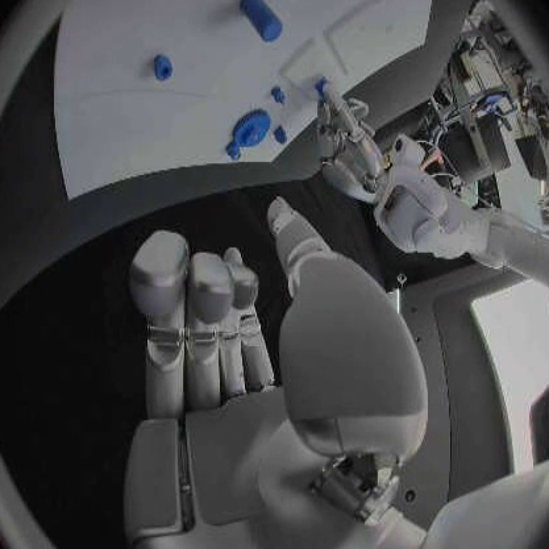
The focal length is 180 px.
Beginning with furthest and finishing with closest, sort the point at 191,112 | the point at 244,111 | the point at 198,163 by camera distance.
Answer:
the point at 198,163
the point at 244,111
the point at 191,112

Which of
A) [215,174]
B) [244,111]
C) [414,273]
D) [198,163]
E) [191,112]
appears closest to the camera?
[191,112]

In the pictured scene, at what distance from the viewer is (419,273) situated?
2154 millimetres

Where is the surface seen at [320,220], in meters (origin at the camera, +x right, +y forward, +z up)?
(0.431, 1.614, 0.409)

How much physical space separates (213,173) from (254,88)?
17.4 centimetres

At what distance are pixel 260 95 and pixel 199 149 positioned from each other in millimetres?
102

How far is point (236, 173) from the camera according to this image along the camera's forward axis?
1.229 ft

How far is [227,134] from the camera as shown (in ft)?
0.747

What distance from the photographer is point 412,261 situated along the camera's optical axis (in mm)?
2189

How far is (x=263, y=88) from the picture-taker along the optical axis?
17.9 cm

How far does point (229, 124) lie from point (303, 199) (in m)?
1.361

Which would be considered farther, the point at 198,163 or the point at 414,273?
the point at 414,273

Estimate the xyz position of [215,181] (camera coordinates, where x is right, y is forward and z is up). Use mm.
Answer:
(-125, 347, 160)

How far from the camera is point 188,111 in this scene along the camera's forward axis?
149mm

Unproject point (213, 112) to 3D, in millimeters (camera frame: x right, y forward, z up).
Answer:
(-72, 174, 156)

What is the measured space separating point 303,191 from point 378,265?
1768 millimetres

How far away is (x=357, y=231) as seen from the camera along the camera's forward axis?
2176 millimetres

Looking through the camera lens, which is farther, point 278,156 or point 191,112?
point 278,156

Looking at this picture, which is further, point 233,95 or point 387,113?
point 387,113

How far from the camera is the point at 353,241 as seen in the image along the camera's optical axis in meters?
2.043

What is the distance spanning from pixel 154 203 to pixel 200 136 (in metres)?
0.141

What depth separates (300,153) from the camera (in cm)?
47.3

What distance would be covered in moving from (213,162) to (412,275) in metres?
2.936
